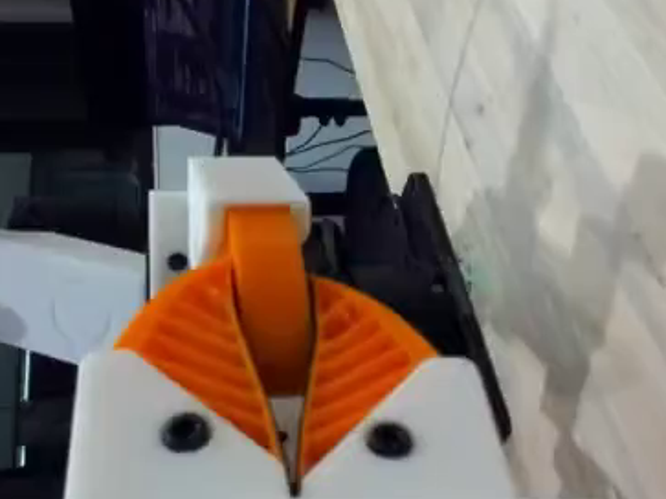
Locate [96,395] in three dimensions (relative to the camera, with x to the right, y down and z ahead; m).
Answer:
(-0.051, 0.031, 0.141)

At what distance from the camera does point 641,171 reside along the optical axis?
10.75 inches

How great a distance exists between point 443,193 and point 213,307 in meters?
0.314

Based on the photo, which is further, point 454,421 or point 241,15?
point 241,15

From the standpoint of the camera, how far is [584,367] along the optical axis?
0.315 m

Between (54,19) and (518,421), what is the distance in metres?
3.265

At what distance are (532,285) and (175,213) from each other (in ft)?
0.650

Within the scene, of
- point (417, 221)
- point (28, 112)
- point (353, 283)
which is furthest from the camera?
point (28, 112)

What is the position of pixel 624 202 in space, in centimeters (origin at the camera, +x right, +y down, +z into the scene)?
(11.8, -1.9, 28.4)

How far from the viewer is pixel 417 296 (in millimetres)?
428

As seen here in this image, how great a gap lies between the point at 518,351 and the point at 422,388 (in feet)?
0.771

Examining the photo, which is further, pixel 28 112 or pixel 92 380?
pixel 28 112

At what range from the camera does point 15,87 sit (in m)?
2.787

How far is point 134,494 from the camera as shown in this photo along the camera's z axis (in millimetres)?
121

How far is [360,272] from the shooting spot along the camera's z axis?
1.448 ft

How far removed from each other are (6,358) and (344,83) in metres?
2.271

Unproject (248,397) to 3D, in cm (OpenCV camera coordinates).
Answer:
(-2.0, 3.4, 15.3)

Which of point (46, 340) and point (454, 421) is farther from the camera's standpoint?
point (46, 340)

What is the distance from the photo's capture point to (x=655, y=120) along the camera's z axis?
264 millimetres

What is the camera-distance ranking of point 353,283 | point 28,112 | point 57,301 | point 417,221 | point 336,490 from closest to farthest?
point 336,490, point 57,301, point 353,283, point 417,221, point 28,112

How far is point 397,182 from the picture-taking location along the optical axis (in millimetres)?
548

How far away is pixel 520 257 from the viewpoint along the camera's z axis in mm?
366

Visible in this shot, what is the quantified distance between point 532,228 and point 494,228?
0.142 ft
